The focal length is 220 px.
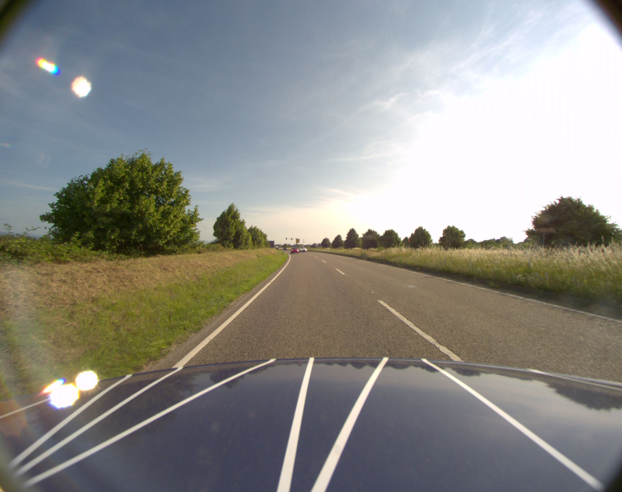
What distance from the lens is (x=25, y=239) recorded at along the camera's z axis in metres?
6.02

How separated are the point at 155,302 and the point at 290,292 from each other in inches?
162

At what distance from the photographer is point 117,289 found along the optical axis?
493cm

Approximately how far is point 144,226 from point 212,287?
14.0ft

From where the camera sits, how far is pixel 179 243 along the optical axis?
34.9 ft

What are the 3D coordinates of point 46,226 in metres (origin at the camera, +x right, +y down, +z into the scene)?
(-10.34, -0.85, 8.49)

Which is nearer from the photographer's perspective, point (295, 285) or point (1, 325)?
point (1, 325)

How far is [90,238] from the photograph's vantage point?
8.35 m

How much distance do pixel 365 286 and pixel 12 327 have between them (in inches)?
338

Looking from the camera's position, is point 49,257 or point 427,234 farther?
point 427,234

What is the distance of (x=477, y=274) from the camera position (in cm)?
852

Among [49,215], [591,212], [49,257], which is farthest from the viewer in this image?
[591,212]

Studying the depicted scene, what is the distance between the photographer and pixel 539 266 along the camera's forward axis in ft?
23.8

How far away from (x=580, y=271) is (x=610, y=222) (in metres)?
23.8

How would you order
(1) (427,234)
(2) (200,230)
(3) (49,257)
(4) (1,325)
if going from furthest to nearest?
(1) (427,234) > (2) (200,230) > (3) (49,257) > (4) (1,325)

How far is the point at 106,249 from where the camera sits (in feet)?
28.1

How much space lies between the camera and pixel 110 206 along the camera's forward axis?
28.6ft

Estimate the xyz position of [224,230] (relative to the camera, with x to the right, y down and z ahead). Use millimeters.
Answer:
(-10141, -2073, 25098)

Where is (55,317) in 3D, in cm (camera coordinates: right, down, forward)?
(-406, 109, 345)

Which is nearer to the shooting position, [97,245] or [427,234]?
[97,245]

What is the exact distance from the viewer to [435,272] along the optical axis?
10.8 meters

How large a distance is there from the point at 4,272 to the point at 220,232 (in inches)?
793

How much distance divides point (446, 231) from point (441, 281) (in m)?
35.3
